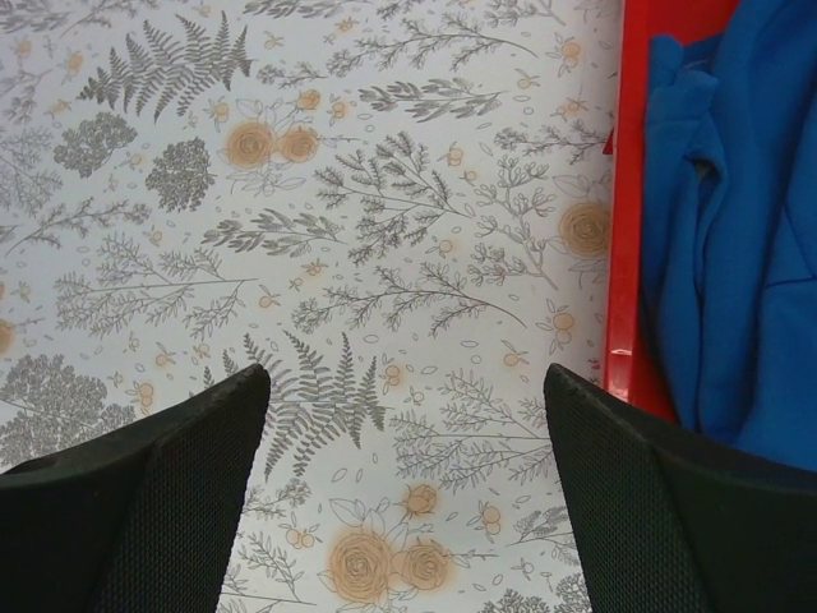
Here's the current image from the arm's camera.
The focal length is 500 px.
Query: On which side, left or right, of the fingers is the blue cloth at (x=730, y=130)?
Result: right
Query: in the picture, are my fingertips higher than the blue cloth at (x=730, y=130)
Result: no
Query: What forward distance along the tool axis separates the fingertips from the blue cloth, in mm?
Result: 160
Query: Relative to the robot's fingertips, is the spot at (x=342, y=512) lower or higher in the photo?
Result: lower
